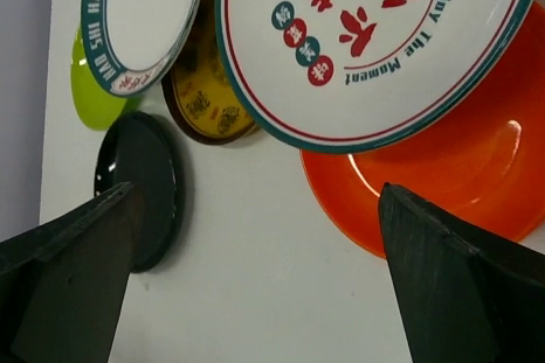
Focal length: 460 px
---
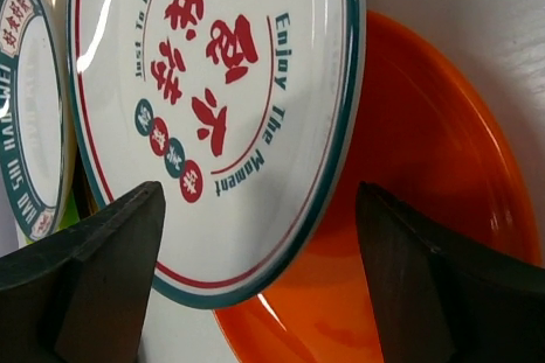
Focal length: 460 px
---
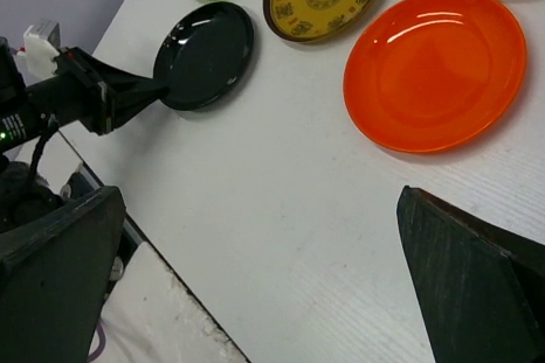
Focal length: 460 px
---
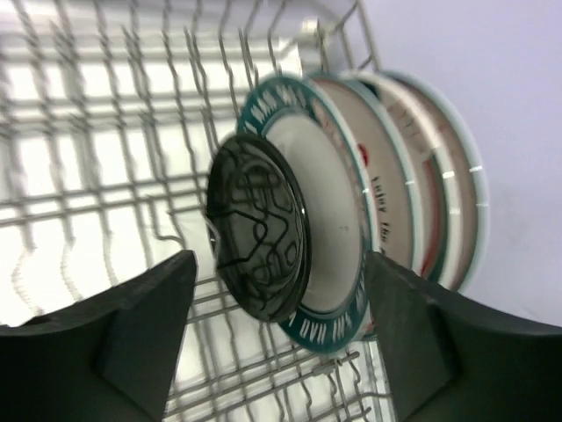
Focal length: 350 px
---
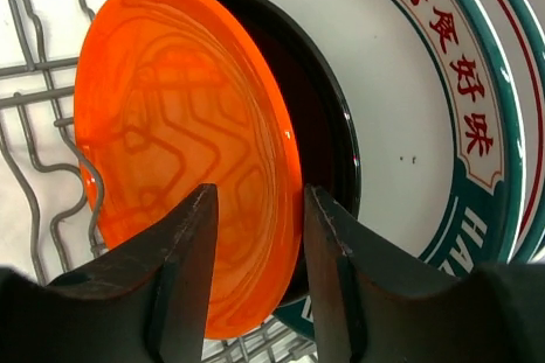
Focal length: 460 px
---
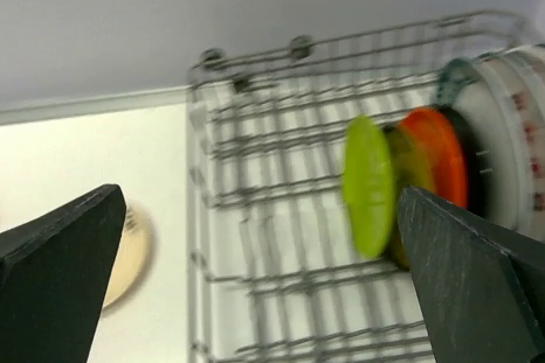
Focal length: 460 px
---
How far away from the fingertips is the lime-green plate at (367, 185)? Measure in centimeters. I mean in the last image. 32.9 cm
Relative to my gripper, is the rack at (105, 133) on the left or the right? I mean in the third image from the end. left
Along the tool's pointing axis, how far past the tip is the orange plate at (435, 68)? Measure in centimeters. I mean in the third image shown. 21.5 cm
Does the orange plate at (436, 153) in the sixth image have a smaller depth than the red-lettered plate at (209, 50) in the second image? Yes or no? no
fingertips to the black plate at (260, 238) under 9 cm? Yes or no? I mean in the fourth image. no
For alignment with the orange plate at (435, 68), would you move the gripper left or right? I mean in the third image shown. right
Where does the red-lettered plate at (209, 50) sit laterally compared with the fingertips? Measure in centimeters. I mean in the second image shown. left: 2.0 cm
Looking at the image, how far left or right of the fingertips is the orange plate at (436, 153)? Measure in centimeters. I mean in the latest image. right: 15.9 cm
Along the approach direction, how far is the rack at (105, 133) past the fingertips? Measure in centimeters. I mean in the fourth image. 17.6 cm
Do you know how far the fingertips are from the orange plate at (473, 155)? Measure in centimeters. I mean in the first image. 12.9 cm
